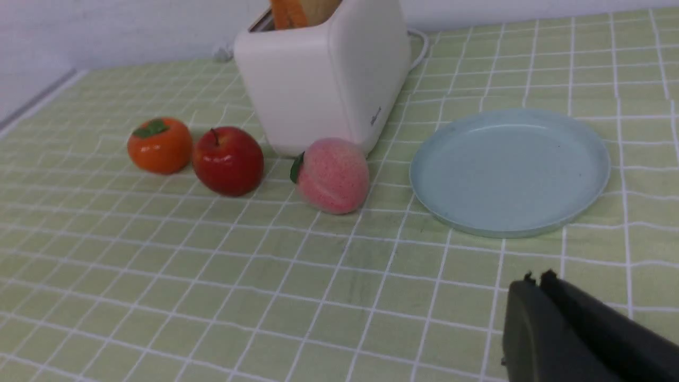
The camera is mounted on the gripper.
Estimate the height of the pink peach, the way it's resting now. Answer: 7.3cm
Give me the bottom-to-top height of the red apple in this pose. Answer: 7.3cm
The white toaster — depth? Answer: 47.7cm
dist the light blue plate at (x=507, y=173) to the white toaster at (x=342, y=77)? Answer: 19.2cm
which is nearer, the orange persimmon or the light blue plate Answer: the light blue plate
